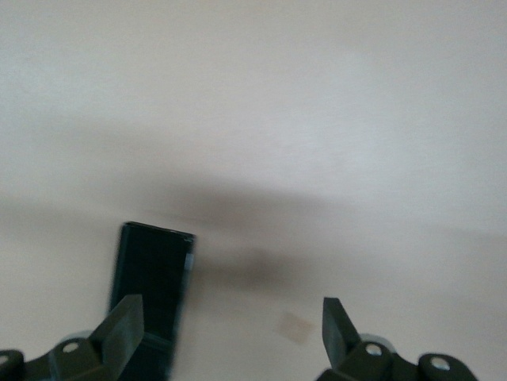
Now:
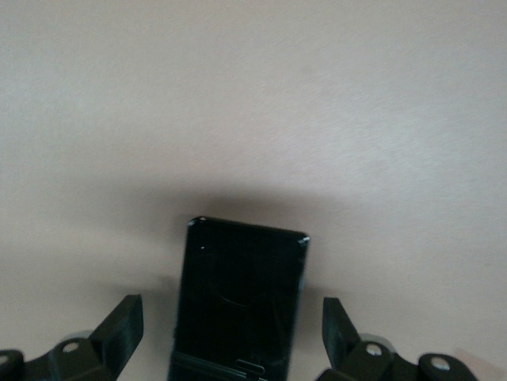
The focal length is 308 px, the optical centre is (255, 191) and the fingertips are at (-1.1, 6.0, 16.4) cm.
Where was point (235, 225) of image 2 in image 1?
[150, 228]
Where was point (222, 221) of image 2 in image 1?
[141, 224]
